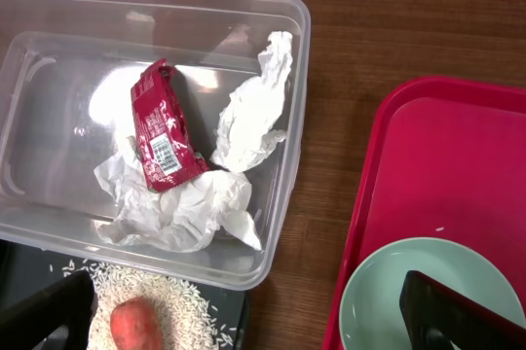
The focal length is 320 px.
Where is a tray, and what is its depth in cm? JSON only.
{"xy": [461, 184], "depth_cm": 26.4}
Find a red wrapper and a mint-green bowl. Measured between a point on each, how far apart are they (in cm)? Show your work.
Red wrapper: at (173, 164), depth ≈ 26.3 cm
Mint-green bowl: at (372, 329), depth ≈ 26.0 cm
Offset across the image ≈ 21.4 cm
Depth offset = 26.3 - 26.0 = 0.3 cm
Straight-line distance = √(offset across the image² + depth offset²) = √(21.4² + 0.3²) = 21.4 cm
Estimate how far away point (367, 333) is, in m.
0.258
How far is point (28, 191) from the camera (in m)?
0.320
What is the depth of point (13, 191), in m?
0.322
